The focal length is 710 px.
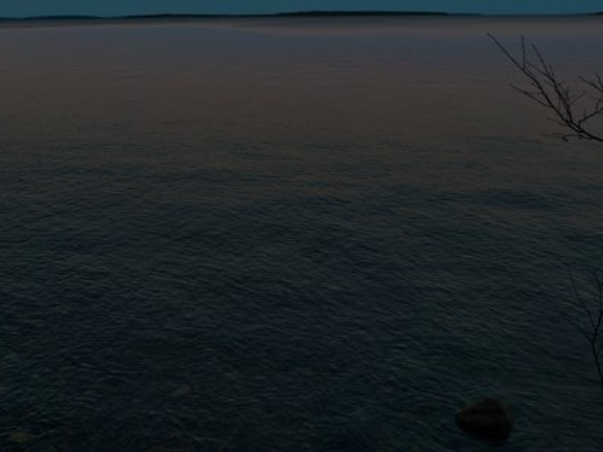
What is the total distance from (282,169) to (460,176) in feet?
27.8

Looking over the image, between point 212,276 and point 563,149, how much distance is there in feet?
88.6

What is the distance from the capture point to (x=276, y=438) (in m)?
13.8

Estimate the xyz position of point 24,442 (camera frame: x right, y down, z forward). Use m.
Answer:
(-5.02, 3.83, 12.94)

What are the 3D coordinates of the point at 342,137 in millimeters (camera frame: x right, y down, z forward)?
(2333, -5729, 44675)

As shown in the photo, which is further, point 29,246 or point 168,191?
point 168,191

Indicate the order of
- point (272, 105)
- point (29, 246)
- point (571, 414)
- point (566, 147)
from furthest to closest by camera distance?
point (272, 105) → point (566, 147) → point (29, 246) → point (571, 414)

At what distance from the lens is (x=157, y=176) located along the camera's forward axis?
109 feet

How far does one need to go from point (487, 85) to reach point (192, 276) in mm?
61045

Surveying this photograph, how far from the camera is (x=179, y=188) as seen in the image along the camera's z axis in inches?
1239

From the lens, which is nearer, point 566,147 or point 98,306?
point 98,306

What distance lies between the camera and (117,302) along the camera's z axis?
19239 millimetres

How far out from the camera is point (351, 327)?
18529mm

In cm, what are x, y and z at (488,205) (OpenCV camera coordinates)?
(733, -101, 2975)

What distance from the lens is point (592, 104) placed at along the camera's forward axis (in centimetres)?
5828

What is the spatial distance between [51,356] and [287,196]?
52.6 ft

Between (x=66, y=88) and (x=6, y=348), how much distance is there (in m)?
58.0

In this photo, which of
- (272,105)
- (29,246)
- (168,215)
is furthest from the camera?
(272,105)

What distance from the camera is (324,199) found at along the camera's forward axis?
30376 mm

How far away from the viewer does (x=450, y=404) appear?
50.2ft

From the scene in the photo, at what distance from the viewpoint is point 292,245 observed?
24.4m

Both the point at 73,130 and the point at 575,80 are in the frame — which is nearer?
the point at 73,130

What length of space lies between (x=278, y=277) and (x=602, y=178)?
20.1m
